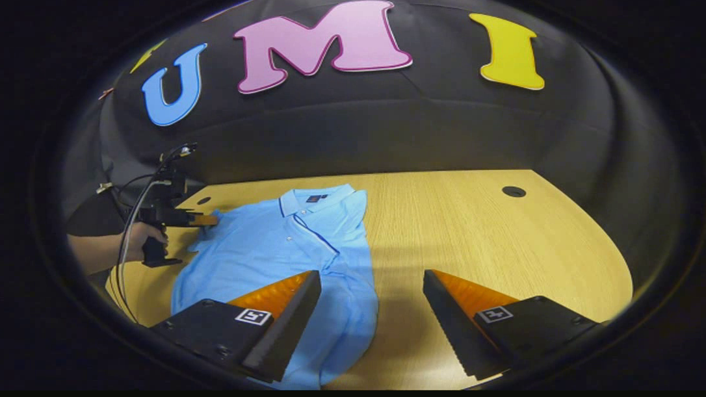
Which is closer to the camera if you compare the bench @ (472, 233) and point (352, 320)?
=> point (352, 320)
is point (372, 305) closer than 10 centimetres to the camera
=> no
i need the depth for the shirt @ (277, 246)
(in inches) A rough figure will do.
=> 12
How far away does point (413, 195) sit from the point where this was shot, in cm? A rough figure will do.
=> 39
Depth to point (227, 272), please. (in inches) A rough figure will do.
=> 10
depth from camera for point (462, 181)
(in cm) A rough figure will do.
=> 42
